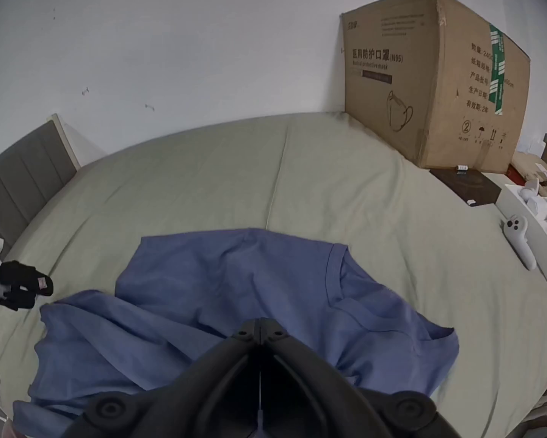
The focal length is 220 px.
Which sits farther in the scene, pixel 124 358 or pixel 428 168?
pixel 428 168

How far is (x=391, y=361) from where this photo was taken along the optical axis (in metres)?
0.158

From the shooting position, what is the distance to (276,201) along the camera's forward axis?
0.404m

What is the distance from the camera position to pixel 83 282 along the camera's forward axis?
0.913 feet

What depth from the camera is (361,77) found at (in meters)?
0.695

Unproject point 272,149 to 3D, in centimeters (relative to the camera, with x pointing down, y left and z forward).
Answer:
(-19.6, 0.1, 59.3)

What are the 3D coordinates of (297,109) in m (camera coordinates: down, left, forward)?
(-0.516, -0.118, 0.938)

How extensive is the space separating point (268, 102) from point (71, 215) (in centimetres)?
90.5

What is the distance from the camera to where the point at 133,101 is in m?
0.782

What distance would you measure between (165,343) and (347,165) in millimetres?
501

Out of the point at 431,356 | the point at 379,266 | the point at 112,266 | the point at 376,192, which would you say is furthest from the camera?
the point at 376,192

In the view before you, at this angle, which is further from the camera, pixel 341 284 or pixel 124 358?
pixel 341 284

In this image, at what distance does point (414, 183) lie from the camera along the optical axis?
427 mm

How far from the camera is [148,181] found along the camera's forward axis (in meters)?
0.540

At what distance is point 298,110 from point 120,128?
0.895 meters

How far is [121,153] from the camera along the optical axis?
0.843m

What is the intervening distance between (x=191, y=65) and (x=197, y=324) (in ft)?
3.242

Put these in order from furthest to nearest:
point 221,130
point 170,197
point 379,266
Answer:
point 221,130 → point 170,197 → point 379,266

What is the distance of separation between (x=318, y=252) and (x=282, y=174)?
0.790 ft

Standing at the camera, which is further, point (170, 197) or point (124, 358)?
point (170, 197)

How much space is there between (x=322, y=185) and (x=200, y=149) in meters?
0.442

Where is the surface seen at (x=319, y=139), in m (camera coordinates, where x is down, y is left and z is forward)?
(-0.246, -0.144, 0.635)

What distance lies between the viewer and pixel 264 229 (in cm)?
33.2
